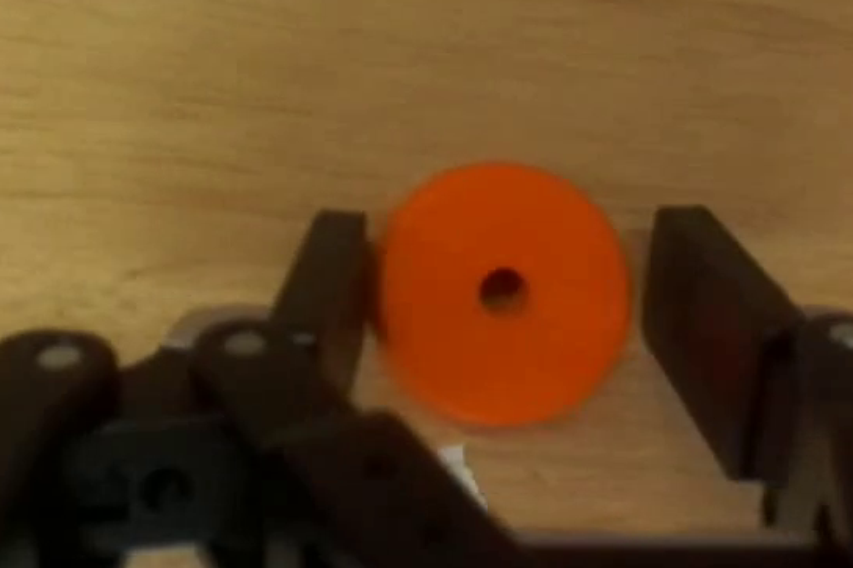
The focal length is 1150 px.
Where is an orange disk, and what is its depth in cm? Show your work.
Location: (499, 261)
Opposite edges: (504, 163), (504, 424)
Size in the image = 424 − 163 = 261 px
Real size ≈ 3.7 cm
Depth = focal length × real size ÷ size in the image = 1150 × 3.7 ÷ 261 = 16.3 cm
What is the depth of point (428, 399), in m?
0.16
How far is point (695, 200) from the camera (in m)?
0.17
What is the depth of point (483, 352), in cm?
16.3
